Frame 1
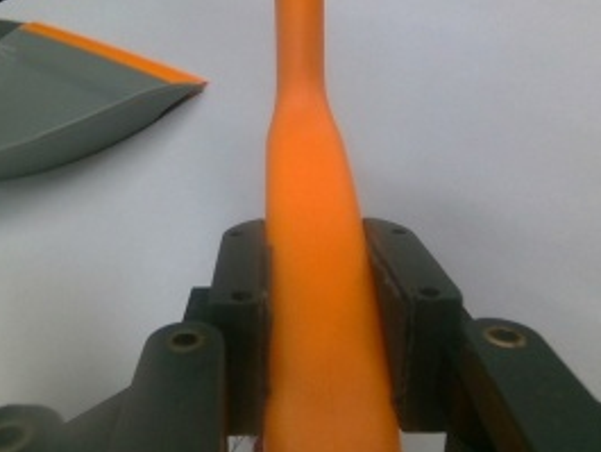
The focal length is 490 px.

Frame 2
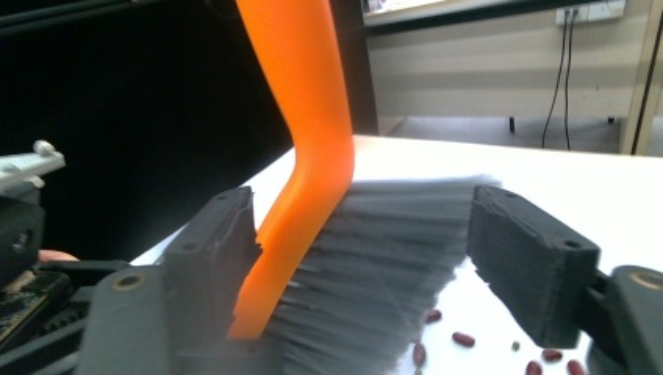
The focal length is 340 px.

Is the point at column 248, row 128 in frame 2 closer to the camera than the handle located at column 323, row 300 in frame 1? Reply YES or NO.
NO

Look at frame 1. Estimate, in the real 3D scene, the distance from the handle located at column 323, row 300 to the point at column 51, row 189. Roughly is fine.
Approx. 20 centimeters

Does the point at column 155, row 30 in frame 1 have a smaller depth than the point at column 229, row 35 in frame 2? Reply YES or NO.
YES

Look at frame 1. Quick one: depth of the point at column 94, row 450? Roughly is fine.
Approx. 6 centimeters

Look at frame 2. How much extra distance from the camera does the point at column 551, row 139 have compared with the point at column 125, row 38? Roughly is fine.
Approx. 34 centimeters

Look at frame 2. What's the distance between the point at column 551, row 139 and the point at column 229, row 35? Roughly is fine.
Approx. 135 centimeters

